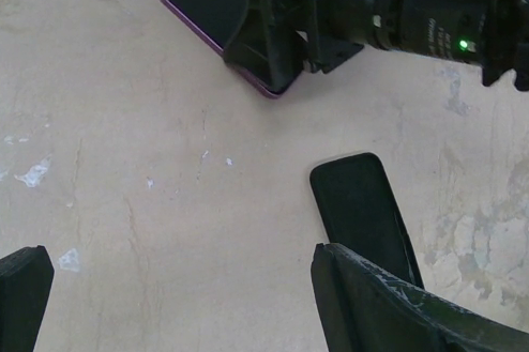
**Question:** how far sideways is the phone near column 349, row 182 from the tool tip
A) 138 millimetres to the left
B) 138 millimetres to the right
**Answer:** B) 138 millimetres to the right

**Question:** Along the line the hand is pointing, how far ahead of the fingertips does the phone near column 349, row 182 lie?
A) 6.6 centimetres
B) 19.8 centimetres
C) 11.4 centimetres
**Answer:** B) 19.8 centimetres

